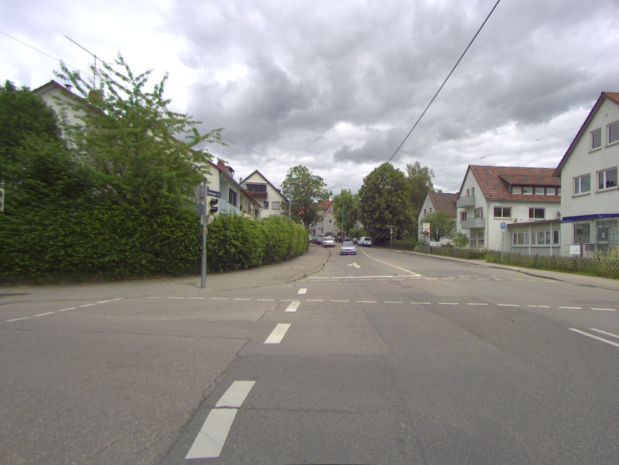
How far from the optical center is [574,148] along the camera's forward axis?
2616 centimetres

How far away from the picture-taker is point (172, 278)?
1574 cm

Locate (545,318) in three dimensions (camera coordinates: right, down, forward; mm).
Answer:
(4732, 1657, 7335)

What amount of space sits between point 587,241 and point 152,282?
85.6 ft

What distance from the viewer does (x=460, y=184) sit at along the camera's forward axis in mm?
49841

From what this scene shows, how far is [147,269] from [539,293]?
14.2 meters

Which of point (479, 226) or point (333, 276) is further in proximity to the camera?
point (479, 226)

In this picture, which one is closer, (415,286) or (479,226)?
(415,286)

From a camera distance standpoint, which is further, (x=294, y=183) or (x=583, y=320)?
(x=294, y=183)

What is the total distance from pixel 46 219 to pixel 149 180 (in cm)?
358

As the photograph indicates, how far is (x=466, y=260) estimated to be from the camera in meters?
26.8

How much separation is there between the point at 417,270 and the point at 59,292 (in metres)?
14.2

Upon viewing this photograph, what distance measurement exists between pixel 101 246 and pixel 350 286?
9178 millimetres

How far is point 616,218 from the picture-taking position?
72.8 ft

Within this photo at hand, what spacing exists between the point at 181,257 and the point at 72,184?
4.73 meters

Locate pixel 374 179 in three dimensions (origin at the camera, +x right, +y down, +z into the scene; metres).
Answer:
(12.60, -9.72, 72.88)

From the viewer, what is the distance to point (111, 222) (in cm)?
1449

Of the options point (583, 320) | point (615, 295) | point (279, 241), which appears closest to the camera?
point (583, 320)

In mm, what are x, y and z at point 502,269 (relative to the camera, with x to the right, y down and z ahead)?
(10001, 1827, 19094)

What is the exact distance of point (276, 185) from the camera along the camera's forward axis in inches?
2611

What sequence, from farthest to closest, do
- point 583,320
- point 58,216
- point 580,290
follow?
1. point 58,216
2. point 580,290
3. point 583,320

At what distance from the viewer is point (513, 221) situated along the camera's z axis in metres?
41.8

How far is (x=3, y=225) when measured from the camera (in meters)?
13.3
